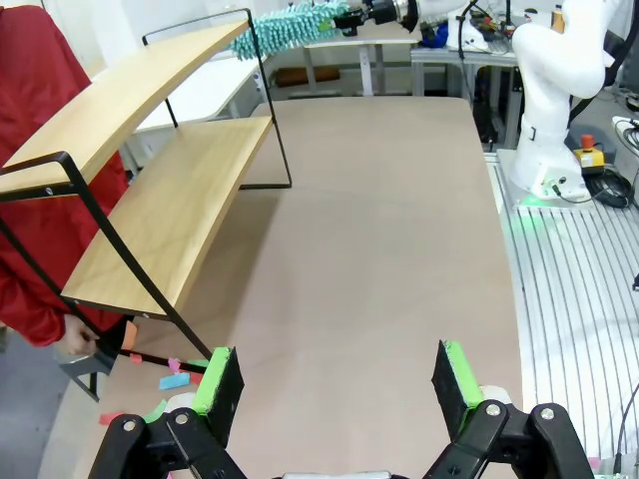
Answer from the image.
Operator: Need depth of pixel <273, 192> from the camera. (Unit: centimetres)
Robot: 71.7 centimetres
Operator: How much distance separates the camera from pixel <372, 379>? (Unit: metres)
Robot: 0.435 metres
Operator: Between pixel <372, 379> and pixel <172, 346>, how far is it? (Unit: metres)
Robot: 0.302 metres
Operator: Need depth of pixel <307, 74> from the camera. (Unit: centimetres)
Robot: 289.5 centimetres
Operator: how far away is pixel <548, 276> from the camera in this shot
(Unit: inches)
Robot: 25.6 inches
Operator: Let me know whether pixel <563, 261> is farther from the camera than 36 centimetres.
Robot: yes
